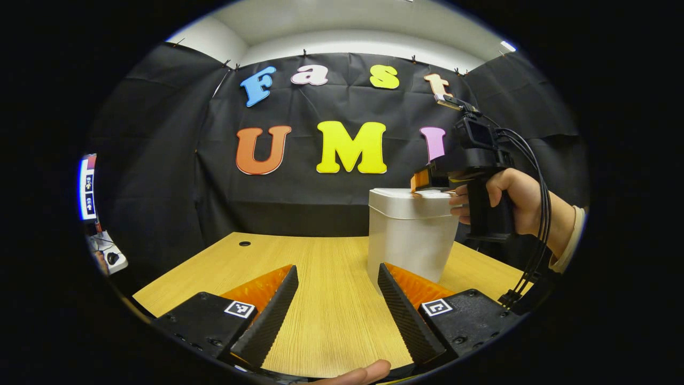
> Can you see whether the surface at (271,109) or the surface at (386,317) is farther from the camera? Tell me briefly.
The surface at (271,109) is deeper.
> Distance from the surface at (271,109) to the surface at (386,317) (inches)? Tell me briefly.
They're about 40.7 inches apart.
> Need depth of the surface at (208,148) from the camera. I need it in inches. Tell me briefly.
The depth is 26.3 inches.
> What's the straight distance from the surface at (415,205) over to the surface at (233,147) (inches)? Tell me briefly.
Roughly 33.7 inches in a straight line.
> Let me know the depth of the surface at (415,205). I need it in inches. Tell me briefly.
About 10.6 inches.
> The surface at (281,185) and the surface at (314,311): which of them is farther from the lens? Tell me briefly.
Looks like the surface at (281,185).
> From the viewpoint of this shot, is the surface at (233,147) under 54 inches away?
yes
